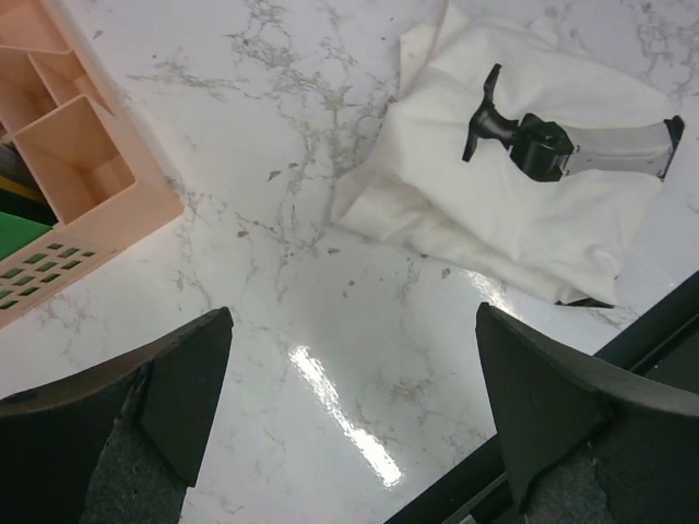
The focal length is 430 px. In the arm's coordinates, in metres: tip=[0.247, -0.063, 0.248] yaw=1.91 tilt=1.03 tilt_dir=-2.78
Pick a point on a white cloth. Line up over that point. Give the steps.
White cloth: pixel (554, 239)
Going straight down, the gripper lands at: (364, 324)
Error right in the image ≈ 0.165 m
Error up in the image ≈ 0.072 m
Image right, in the arm's axes = (cos(yaw), sin(yaw)) = (cos(1.91), sin(1.91)) = (-0.333, 0.943)
Image up, in the arm's axes = (-sin(yaw), cos(yaw)) = (-0.943, -0.333)
Move = error right × image right + error up × image up = 0.165 × (-0.333, 0.943) + 0.072 × (-0.943, -0.333) = (-0.123, 0.132) m
New position = tip + move = (0.247, -0.063) + (-0.123, 0.132) = (0.124, 0.069) m
Distance to move = √((-0.123)² + 0.132²) = 0.180 m
Lined up before the move (within 0.02 m)? 0.180 ≥ 0.02, so no
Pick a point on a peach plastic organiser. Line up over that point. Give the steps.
Peach plastic organiser: pixel (101, 179)
Going straight down, the gripper lands at: (364, 324)
Error right in the image ≈ -0.244 m
Error up in the image ≈ 0.133 m
Image right, in the arm's axes = (cos(yaw), sin(yaw)) = (cos(1.91), sin(1.91)) = (-0.333, 0.943)
Image up, in the arm's axes = (-sin(yaw), cos(yaw)) = (-0.943, -0.333)
Move = error right × image right + error up × image up = -0.244 × (-0.333, 0.943) + 0.133 × (-0.943, -0.333) = (-0.044, -0.274) m
New position = tip + move = (0.247, -0.063) + (-0.044, -0.274) = (0.203, -0.337) m
Distance to move = √((-0.044)² + (-0.274)²) = 0.278 m
Lined up before the move (within 0.02 m)? 0.278 ≥ 0.02, so no
